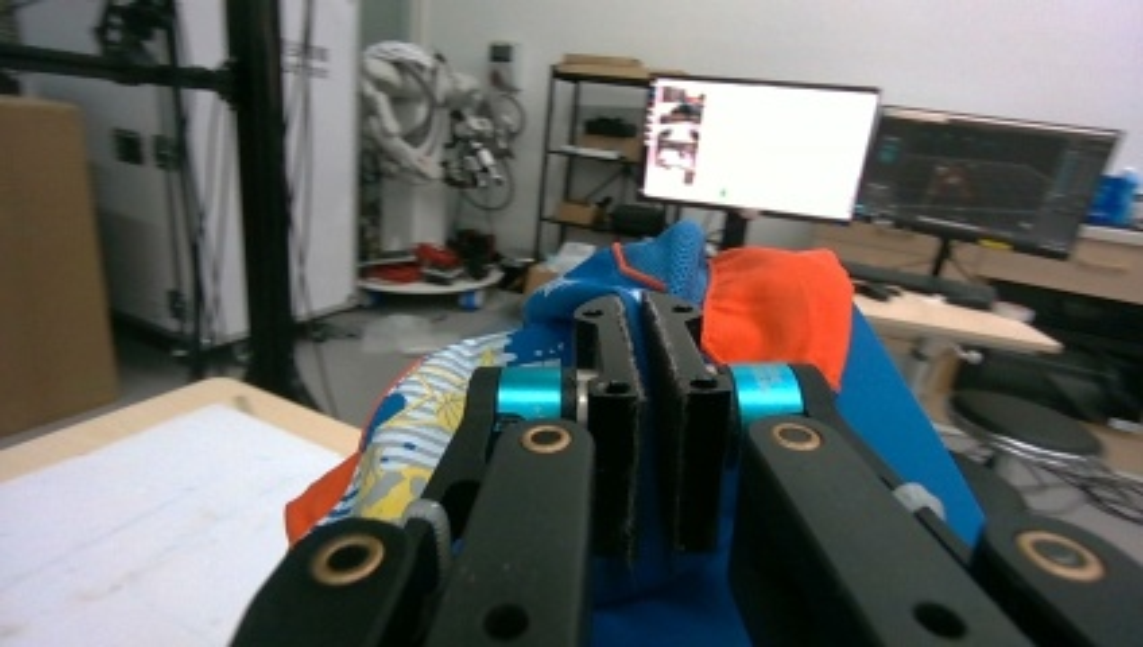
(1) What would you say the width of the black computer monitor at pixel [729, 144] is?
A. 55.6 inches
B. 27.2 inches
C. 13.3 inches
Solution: C. 13.3 inches
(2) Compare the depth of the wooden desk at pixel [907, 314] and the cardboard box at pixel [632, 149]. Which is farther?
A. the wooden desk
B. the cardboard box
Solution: B. the cardboard box
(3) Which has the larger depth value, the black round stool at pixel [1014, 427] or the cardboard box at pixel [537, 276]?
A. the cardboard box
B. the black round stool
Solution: A. the cardboard box
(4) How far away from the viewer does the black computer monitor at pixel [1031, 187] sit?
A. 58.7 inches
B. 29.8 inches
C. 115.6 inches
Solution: A. 58.7 inches
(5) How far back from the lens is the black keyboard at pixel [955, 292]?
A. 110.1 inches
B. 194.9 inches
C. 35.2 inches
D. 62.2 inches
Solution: D. 62.2 inches
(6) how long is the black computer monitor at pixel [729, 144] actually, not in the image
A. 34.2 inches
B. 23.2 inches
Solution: B. 23.2 inches
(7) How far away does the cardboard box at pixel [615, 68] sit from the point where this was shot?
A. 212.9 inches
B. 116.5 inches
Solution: B. 116.5 inches
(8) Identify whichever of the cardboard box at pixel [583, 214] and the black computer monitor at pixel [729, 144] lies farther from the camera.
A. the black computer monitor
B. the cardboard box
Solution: B. the cardboard box
